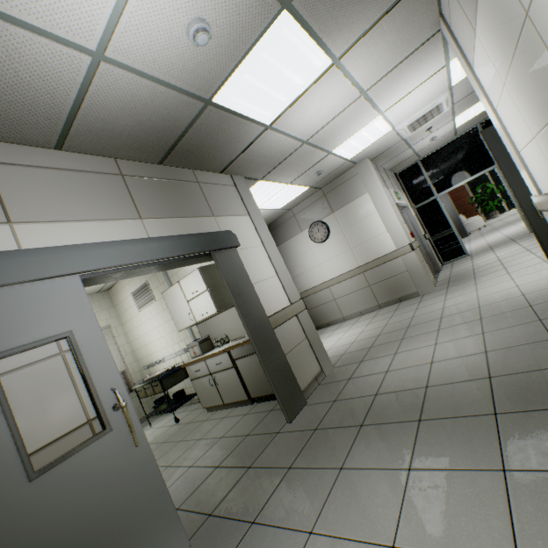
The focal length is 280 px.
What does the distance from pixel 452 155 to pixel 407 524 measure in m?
9.33

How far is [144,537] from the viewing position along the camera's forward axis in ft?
5.93

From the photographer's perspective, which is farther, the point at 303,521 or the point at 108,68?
the point at 108,68

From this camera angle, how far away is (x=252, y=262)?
12.6 ft

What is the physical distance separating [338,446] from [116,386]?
5.90ft

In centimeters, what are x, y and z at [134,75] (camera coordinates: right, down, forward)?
(-105, -150, 213)

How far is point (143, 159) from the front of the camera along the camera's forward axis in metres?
3.06

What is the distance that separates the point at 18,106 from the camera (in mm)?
1972

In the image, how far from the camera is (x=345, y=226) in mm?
6868

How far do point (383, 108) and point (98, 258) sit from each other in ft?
14.8

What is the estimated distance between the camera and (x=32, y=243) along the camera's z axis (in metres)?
2.06

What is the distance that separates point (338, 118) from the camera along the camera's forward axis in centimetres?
408

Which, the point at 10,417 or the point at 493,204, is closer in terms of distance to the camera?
the point at 10,417

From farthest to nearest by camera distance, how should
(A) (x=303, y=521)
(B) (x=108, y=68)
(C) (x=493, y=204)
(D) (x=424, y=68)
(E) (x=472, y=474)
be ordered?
(C) (x=493, y=204) > (D) (x=424, y=68) > (B) (x=108, y=68) > (A) (x=303, y=521) > (E) (x=472, y=474)

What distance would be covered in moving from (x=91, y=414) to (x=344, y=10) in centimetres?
373

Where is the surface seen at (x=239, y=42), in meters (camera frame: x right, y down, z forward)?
(-0.28, -1.85, 2.25)

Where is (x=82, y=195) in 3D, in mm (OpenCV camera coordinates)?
(-1680, -691, 2483)

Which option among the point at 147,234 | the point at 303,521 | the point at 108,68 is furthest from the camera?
the point at 147,234

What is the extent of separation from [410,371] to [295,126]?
10.9 ft

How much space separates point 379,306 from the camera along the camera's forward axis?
676 centimetres

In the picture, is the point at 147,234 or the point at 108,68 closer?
the point at 108,68

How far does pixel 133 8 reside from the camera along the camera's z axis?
1722 millimetres

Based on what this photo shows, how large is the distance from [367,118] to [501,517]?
4.87 meters
